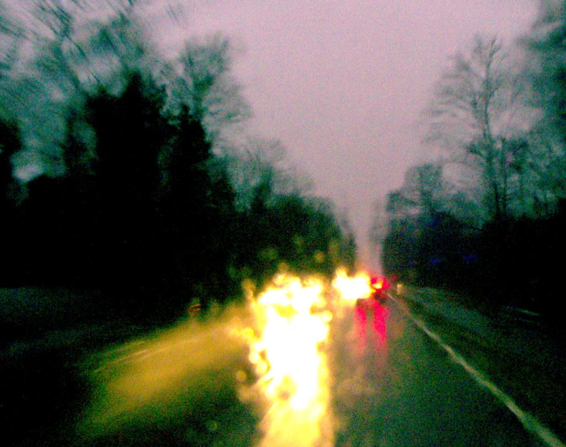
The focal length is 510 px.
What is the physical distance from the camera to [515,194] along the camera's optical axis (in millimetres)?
35221

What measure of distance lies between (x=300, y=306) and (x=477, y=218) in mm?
20381

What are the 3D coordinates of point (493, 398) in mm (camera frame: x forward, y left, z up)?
(6236, -2758, -2272)

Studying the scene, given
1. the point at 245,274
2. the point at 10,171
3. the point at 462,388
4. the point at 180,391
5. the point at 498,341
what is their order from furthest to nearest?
the point at 245,274
the point at 10,171
the point at 498,341
the point at 180,391
the point at 462,388

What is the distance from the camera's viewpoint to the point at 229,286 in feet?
127

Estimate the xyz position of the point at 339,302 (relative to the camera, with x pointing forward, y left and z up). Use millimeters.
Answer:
(28324, -3231, -4413)

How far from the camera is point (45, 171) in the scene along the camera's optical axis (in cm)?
2541

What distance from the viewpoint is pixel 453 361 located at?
9.44 m

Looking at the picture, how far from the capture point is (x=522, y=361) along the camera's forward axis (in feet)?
29.3

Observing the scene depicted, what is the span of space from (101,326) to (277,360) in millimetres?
4013

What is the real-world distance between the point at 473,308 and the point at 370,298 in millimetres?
5928

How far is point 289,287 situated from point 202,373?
54.7 feet

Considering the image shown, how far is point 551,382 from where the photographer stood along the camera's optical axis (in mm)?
6917

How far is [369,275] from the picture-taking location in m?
28.3

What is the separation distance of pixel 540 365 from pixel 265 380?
483cm

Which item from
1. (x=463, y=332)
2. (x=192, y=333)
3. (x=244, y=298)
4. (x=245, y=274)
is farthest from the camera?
(x=245, y=274)

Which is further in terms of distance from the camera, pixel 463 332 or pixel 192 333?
pixel 192 333

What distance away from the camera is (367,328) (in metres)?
27.9

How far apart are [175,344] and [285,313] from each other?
11.7 metres

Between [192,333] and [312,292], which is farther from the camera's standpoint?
[312,292]

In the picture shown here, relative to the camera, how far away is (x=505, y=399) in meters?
5.78

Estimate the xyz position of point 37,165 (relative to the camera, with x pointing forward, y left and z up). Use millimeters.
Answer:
(26097, 11033, 2484)

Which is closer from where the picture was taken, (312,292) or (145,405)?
(145,405)
